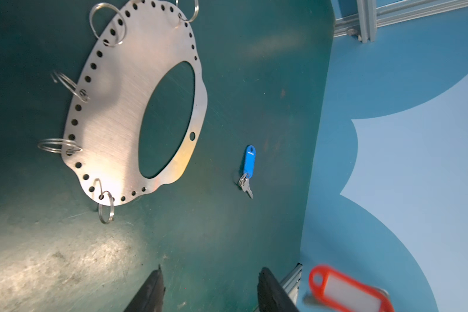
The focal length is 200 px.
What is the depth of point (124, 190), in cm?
16.6
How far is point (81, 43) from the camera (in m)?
0.130
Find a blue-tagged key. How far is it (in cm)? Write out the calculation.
Pixel: (250, 150)
Opposite edges: (245, 191), (248, 146)
Apparent size = √((248 − 245)² + (191 − 146)²) = 45 px
Physical size ≈ 6.7 cm
Distance = focal length × physical size ÷ apparent size = 200 × 6.7 ÷ 45 = 29.8 cm
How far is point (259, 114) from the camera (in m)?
0.316
